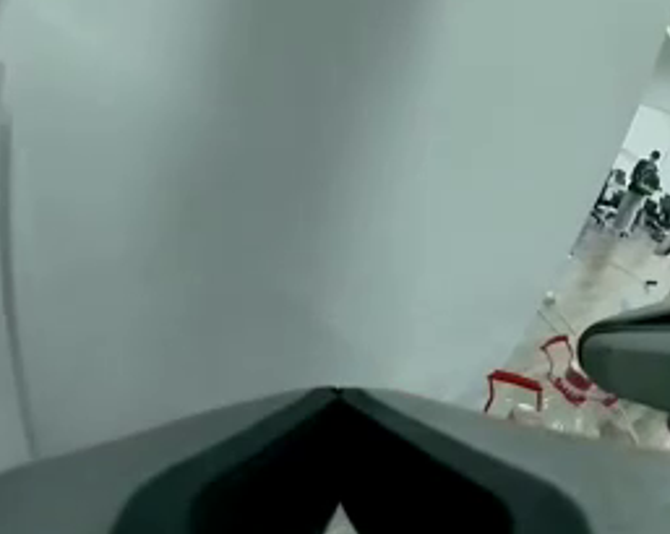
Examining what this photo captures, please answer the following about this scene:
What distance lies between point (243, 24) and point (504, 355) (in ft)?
3.180

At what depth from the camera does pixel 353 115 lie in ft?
1.178

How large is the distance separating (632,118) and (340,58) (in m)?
0.741

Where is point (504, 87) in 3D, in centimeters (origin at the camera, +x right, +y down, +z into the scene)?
(21.8, -22.2, 44.1)

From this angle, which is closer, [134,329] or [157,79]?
[157,79]

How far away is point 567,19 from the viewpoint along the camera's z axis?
42.9 centimetres

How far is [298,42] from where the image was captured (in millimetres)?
291

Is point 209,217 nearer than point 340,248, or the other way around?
point 209,217

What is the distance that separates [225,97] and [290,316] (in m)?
0.274

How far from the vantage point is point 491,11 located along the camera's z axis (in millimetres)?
364

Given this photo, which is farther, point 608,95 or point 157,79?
point 608,95

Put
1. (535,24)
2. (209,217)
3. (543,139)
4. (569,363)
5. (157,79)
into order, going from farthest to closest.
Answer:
(569,363) → (543,139) → (535,24) → (209,217) → (157,79)

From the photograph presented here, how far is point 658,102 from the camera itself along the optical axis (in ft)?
14.570

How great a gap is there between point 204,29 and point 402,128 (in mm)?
229

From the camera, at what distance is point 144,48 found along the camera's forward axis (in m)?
0.237

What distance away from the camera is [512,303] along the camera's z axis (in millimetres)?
810

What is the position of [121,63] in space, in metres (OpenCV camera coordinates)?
(-0.155, -0.141, 0.236)

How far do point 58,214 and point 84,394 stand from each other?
0.225m

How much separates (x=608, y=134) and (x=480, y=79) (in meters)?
0.441

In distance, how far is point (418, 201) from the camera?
47.7 cm

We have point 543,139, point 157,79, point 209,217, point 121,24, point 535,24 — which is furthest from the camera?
point 543,139

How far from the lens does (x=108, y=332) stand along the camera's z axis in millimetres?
363

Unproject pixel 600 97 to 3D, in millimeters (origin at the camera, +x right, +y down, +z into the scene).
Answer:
(476, -283, 575)
